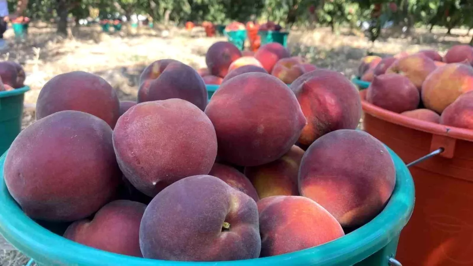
The bucket wire handle at (x=426, y=157) has a depth from the camera of 56 centimetres.
Taking pixel (x=343, y=157) as the reference, pixel (x=436, y=136) is farther away by 16 centimetres.
In this photo, of pixel (x=459, y=190) and the peach at (x=200, y=222), the more distant one is pixel (x=459, y=190).
